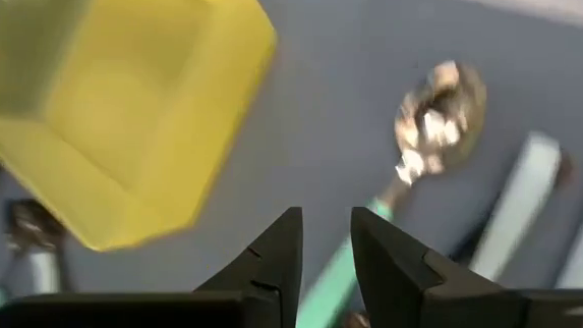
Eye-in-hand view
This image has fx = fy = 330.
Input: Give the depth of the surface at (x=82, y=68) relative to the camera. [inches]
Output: about 13.0 in
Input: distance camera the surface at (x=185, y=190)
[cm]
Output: about 22.5 cm
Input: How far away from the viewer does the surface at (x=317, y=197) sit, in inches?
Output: about 8.1 in
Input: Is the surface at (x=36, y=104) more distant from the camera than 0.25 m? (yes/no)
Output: yes
